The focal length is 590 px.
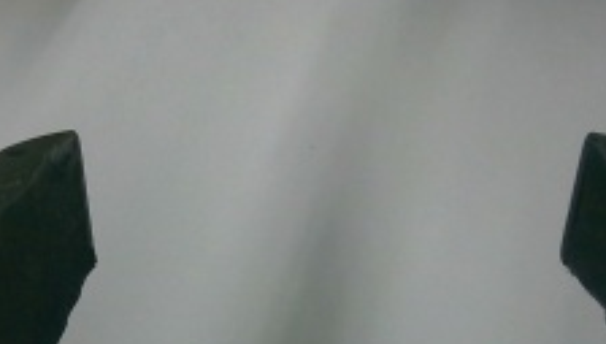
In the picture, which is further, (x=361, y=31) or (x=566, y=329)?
(x=361, y=31)

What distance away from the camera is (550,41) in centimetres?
25.0

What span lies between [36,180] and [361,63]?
16.9 centimetres

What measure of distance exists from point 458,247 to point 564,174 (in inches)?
2.13

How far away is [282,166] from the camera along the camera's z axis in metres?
0.206

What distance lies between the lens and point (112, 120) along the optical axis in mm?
205

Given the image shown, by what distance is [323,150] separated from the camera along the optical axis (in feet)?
0.692

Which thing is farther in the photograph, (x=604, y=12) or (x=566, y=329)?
(x=604, y=12)

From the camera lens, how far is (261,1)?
24.0 centimetres

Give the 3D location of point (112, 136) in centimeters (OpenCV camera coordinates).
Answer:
(-6.6, -1.2, 20.2)

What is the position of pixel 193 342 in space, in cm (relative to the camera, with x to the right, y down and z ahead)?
(-3.3, 5.1, 17.4)

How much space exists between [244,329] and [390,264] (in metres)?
0.052

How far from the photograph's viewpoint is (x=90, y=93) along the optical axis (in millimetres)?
209

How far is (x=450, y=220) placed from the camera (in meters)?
0.204

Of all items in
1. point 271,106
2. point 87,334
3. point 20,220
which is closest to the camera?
point 20,220

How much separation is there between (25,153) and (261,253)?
11.2 centimetres

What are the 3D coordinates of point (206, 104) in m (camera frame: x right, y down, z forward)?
(-0.035, -0.024, 0.214)

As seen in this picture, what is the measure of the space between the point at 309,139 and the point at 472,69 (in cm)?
7.6

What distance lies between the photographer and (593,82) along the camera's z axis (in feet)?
0.797

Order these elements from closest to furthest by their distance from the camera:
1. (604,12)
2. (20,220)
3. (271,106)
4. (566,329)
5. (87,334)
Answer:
(20,220), (87,334), (566,329), (271,106), (604,12)

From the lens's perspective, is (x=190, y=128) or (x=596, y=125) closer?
(x=190, y=128)

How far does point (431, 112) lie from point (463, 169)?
2.6 centimetres

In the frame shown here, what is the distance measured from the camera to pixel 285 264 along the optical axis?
0.621ft
